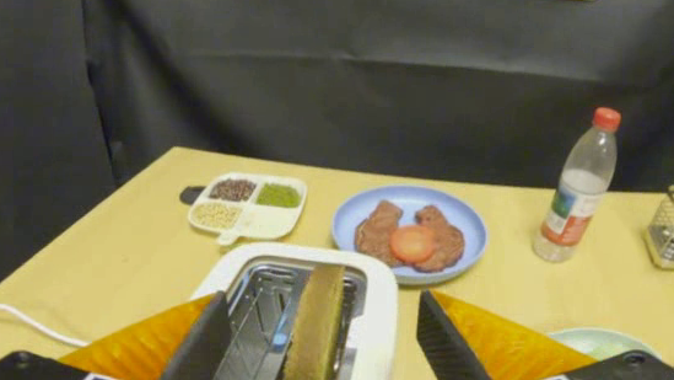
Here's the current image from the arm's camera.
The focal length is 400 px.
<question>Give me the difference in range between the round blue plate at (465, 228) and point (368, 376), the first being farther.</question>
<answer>35.0 cm</answer>
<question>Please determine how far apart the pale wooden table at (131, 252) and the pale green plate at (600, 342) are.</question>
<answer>56.1 cm</answer>
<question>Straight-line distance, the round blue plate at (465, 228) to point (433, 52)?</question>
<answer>36.8 cm</answer>
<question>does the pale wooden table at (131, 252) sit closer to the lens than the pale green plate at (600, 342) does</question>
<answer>no</answer>
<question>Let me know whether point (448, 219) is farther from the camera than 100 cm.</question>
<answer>no</answer>
